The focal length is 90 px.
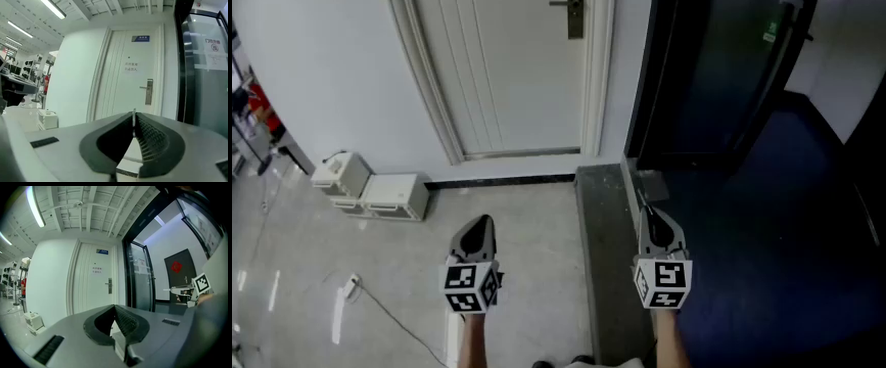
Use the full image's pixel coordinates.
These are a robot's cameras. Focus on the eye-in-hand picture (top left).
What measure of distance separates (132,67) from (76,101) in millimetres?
1059

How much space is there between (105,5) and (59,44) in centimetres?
224.3

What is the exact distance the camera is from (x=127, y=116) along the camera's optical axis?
101 mm

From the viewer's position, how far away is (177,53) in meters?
0.910

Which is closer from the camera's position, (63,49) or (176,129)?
(176,129)

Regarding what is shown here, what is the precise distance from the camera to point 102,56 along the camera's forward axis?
53.60 inches

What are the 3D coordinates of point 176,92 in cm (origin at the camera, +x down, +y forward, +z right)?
(4.5, 88.8, 76.3)

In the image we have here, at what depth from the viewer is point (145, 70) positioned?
3.587 feet

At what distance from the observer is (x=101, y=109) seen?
1.277 meters

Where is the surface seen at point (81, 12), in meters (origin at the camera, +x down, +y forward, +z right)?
(-1.716, 1.464, -0.867)

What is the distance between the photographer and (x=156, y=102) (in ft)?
3.156

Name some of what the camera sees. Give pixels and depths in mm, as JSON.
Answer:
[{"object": "thin metal key", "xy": [134, 112], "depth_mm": 108}]

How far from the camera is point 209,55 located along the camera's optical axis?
0.576 metres

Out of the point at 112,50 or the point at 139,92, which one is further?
the point at 112,50

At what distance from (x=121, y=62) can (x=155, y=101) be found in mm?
751

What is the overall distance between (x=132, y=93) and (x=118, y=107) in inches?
10.73

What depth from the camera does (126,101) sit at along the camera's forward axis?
115.1 cm
